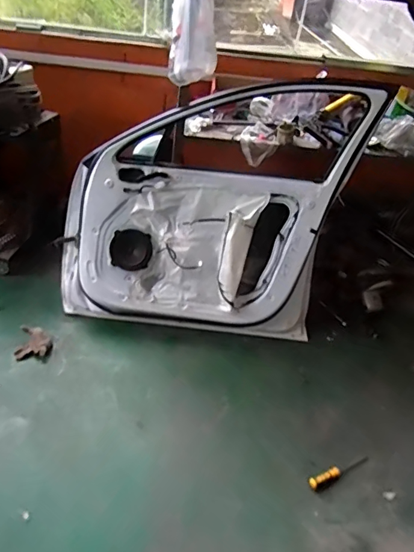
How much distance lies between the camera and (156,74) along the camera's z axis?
2.211m

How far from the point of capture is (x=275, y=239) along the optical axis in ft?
6.207

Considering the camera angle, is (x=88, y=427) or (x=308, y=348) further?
(x=308, y=348)

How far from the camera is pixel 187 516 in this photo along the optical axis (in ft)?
4.439

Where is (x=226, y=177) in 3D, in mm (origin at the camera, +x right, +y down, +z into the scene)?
(82, -414, 1857)

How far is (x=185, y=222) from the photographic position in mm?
1855

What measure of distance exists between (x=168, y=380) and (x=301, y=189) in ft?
3.143

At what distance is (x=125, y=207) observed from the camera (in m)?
1.843

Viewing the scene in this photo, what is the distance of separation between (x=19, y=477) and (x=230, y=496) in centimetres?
67.5

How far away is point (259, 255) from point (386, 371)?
2.422 feet

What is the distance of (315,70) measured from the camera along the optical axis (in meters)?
2.171

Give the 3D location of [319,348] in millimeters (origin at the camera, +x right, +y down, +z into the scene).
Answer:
(502, 322, 2021)

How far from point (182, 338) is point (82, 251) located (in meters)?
0.560

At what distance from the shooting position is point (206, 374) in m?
1.783

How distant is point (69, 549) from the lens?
1.275m

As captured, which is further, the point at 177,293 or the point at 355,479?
the point at 177,293

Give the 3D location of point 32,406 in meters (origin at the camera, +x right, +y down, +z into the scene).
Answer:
(-0.648, 0.481, 1.658)

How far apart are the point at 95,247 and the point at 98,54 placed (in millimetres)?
1015

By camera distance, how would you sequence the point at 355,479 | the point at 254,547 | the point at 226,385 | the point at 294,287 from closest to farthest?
the point at 254,547 → the point at 355,479 → the point at 226,385 → the point at 294,287

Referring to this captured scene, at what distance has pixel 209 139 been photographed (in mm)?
1857

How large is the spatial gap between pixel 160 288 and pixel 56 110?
102.0 cm

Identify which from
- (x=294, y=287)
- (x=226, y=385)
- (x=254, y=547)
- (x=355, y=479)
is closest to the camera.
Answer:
(x=254, y=547)

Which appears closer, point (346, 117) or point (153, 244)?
point (153, 244)
